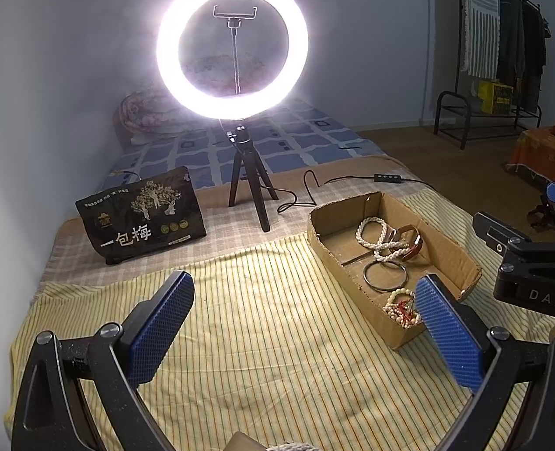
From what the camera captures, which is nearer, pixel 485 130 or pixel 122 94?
pixel 122 94

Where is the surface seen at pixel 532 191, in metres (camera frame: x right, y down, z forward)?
(1.520, -0.156, 1.065)

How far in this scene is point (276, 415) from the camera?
25.6 centimetres

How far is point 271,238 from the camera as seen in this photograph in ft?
1.674

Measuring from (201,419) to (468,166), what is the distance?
1.819m

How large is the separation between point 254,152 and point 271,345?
34.9 centimetres

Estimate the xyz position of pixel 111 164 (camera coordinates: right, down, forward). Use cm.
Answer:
(-70.5, -23.5, 95.8)

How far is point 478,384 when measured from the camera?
5.2 cm

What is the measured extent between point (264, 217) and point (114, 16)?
1.358m

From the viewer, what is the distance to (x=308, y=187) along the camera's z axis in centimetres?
64.3

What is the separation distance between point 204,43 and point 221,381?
0.493m

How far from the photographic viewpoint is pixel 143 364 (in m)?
0.074

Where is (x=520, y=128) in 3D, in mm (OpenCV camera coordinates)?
(2753, -1033, 1974)

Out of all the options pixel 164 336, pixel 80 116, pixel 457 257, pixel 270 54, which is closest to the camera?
pixel 164 336

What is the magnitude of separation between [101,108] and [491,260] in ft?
4.408

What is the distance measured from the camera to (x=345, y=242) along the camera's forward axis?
18.49 inches

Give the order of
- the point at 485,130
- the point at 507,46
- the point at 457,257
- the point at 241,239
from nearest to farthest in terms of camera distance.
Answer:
the point at 457,257, the point at 241,239, the point at 507,46, the point at 485,130

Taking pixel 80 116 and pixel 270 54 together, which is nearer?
pixel 270 54

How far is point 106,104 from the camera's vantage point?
0.914 meters

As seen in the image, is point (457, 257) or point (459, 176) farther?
point (459, 176)

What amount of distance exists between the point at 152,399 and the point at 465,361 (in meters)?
0.353

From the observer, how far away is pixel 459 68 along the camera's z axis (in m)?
1.344

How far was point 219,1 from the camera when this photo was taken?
0.311 meters
